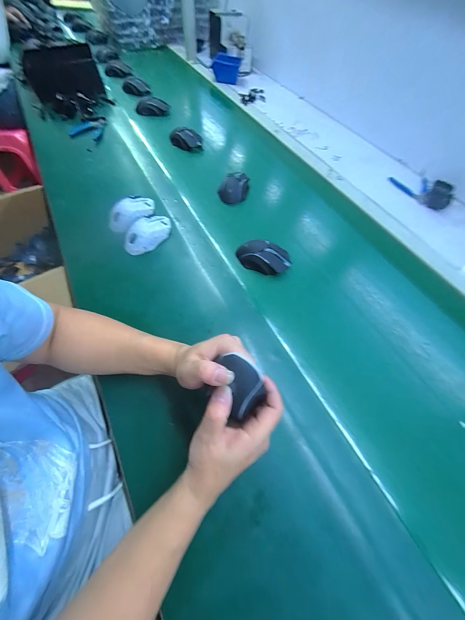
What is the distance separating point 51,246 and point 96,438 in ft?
2.378

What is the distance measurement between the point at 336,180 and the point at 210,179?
0.365 m

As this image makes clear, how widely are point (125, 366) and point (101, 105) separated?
95.8 centimetres

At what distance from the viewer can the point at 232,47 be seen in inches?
38.00

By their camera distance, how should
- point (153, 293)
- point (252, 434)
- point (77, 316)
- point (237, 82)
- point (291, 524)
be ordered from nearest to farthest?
1. point (252, 434)
2. point (291, 524)
3. point (77, 316)
4. point (153, 293)
5. point (237, 82)

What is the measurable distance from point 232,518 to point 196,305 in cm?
31.8

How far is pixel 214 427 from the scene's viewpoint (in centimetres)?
22.4

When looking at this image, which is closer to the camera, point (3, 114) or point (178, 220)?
point (178, 220)

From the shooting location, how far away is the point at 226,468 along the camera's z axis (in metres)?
0.233

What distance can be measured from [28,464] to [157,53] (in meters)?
1.697

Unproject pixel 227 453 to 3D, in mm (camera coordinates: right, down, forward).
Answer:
(-5, 150, 234)

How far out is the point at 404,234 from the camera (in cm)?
55.0

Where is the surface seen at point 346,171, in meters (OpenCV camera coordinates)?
(0.346, -0.422, 0.676)

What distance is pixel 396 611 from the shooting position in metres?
0.257

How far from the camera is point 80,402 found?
1.328 ft

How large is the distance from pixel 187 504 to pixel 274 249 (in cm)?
42.9

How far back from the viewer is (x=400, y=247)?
52.3 centimetres

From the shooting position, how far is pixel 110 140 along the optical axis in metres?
0.696

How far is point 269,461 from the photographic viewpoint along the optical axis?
31.9 cm

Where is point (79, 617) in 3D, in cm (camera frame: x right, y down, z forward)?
(-13.8, 27.8, 20.1)

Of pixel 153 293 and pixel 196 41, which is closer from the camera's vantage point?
pixel 153 293

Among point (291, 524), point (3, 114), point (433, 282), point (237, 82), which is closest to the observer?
point (291, 524)

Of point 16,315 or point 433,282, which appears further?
point 433,282
